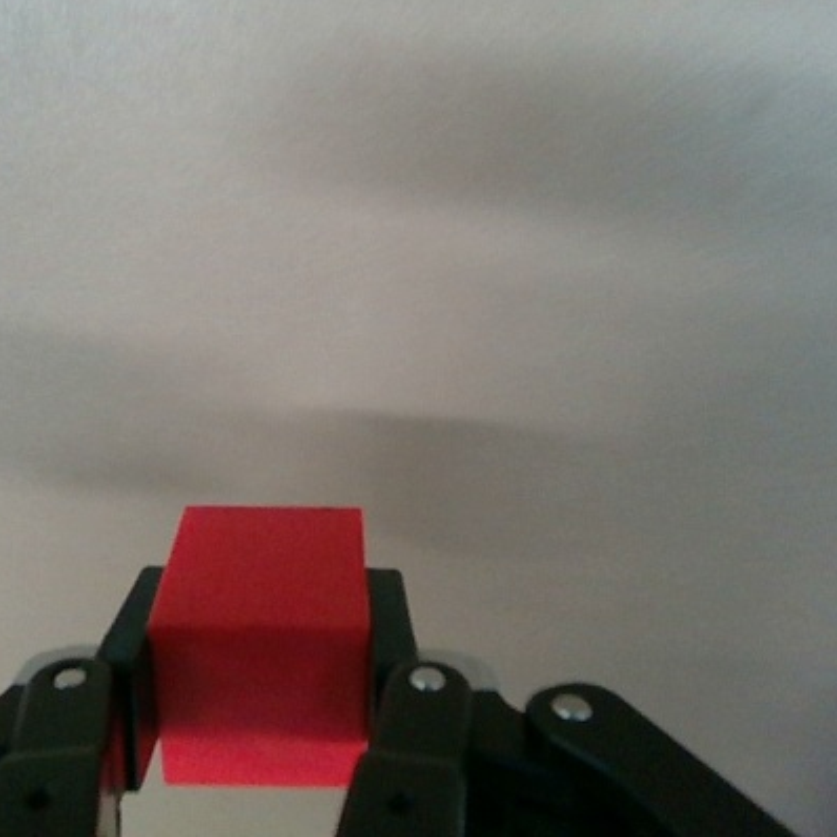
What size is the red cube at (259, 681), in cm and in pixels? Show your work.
Actual size ≈ 4.8 cm
Opposite edges: (259, 507), (259, 785)
Size in the image = 785 − 507 = 278 px
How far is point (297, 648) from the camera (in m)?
0.129
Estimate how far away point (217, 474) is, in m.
0.214
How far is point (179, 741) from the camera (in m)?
0.133
